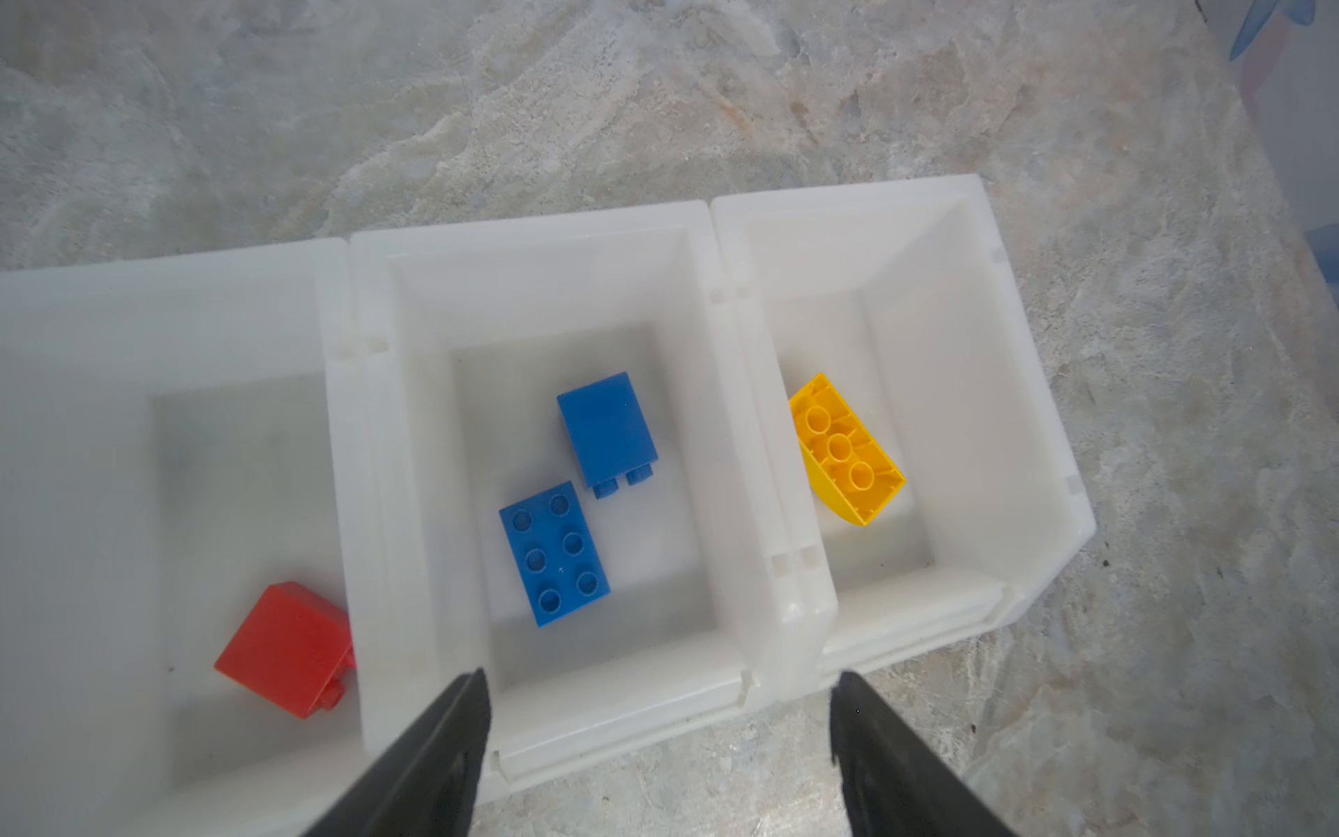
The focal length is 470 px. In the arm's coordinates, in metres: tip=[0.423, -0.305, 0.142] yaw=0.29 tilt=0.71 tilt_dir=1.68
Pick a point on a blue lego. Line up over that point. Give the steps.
Blue lego: at (551, 542)
Going straight down, the gripper lands at: (612, 616)
Gap right in the image ≈ -0.027 m
Gap up in the image ≈ 0.031 m
Image right, in the arm's axes = (cos(yaw), sin(yaw)) = (cos(0.29), sin(0.29)) = (0.958, 0.286)
Image up, in the arm's axes = (-sin(yaw), cos(yaw)) = (-0.286, 0.958)
Move = gap right × image right + gap up × image up = -0.027 × (0.958, 0.286) + 0.031 × (-0.286, 0.958) = (-0.035, 0.022) m
Target = tip + move = (0.423, -0.305) + (-0.035, 0.022) = (0.388, -0.283) m
Distance to move = √((-0.035)² + 0.022²) = 0.041 m
Lined up already (within 0.02 m)? 0.041 ≥ 0.02, so no
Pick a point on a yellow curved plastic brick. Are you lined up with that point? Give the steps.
Yellow curved plastic brick: at (858, 478)
Going straight down, the gripper lands at: (612, 616)
Gap right in the image ≈ 0.117 m
Gap up in the image ≈ 0.059 m
Image right, in the arm's axes = (cos(yaw), sin(yaw)) = (cos(0.29), sin(0.29)) = (0.958, 0.286)
Image up, in the arm's axes = (-sin(yaw), cos(yaw)) = (-0.286, 0.958)
Move = gap right × image right + gap up × image up = 0.117 × (0.958, 0.286) + 0.059 × (-0.286, 0.958) = (0.095, 0.090) m
Target = tip + move = (0.423, -0.305) + (0.095, 0.090) = (0.518, -0.215) m
Distance to move = √(0.095² + 0.090²) = 0.131 m
Lined up (within 0.02 m)? 0.131 ≥ 0.02, so no
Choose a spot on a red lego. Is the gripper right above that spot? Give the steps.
Red lego: at (290, 649)
Going straight down, the gripper lands at: (612, 616)
Gap right in the image ≈ -0.122 m
Gap up in the image ≈ -0.006 m
Image right, in the arm's axes = (cos(yaw), sin(yaw)) = (cos(0.29), sin(0.29)) = (0.958, 0.286)
Image up, in the arm's axes = (-sin(yaw), cos(yaw)) = (-0.286, 0.958)
Move = gap right × image right + gap up × image up = -0.122 × (0.958, 0.286) + (-0.006) × (-0.286, 0.958) = (-0.115, -0.041) m
Target = tip + move = (0.423, -0.305) + (-0.115, -0.041) = (0.308, -0.346) m
Distance to move = √((-0.115)² + (-0.041)²) = 0.122 m
Lined up (within 0.02 m)? 0.122 ≥ 0.02, so no
